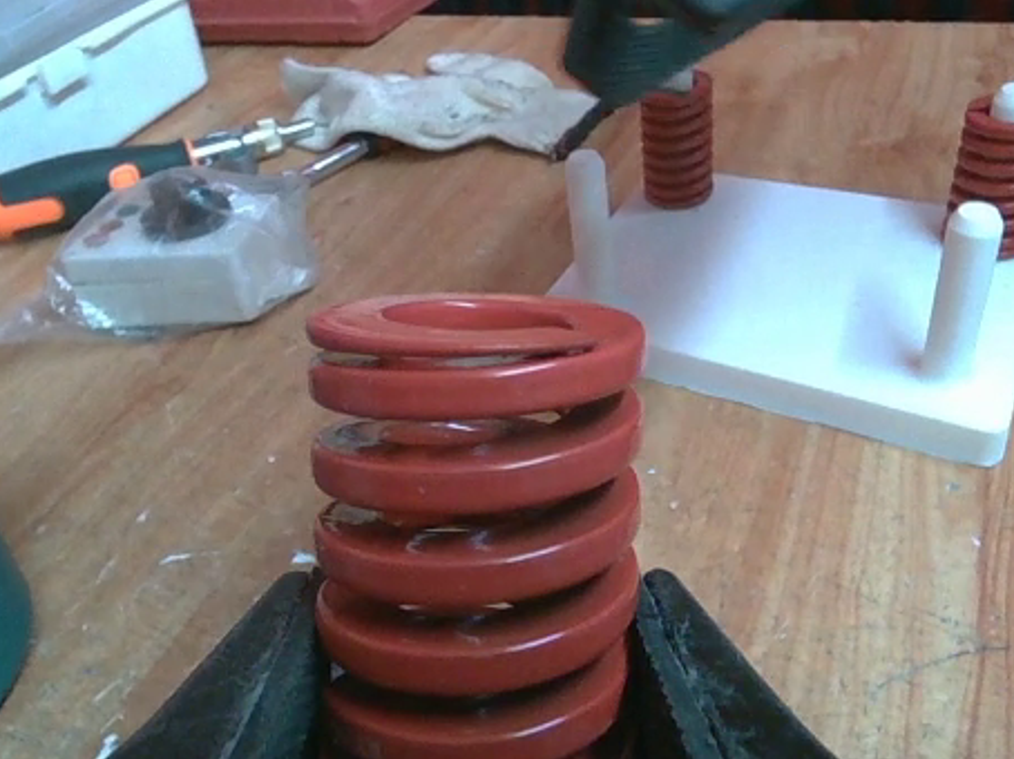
Grasp planning: width of the small red spring at 677,126?
about 2.9 centimetres
Which is closest to the camera between the white base plate at 782,295 and the large spring at 474,530?
the large spring
I need to know which of the small red spring at 677,126 and the orange-handled screwdriver at 39,199 is farther from the camera.
the orange-handled screwdriver
